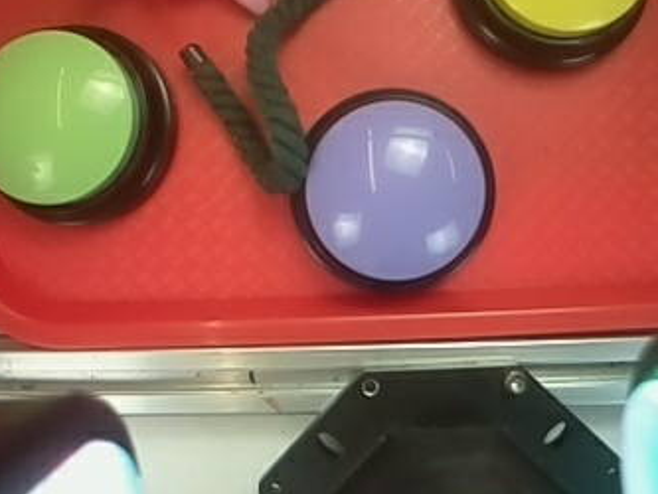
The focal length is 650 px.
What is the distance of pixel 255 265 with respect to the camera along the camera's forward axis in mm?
292

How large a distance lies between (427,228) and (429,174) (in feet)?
0.069

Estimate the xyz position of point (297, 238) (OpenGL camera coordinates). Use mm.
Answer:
(-14, 4, -289)

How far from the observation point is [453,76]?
0.281m

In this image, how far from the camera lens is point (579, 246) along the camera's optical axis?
0.914ft

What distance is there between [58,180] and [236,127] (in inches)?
2.94

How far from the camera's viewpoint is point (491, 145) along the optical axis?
280 millimetres

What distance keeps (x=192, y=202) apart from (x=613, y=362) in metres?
0.197

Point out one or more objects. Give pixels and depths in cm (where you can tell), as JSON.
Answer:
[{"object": "light blue domed button", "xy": [392, 186], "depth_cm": 25.5}, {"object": "pale green domed button", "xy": [64, 119], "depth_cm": 26.8}, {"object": "red plastic tray", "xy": [657, 236], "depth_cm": 27.6}, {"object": "dark green twisted rope", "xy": [265, 54]}]

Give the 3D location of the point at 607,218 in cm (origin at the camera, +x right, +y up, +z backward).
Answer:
(12.2, 1.2, -27.8)

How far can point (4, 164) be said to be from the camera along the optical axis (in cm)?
27.2

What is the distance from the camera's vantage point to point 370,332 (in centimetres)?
27.8

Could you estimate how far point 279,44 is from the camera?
0.909 ft

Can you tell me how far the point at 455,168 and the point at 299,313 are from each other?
0.295 ft

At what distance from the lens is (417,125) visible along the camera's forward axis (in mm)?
255
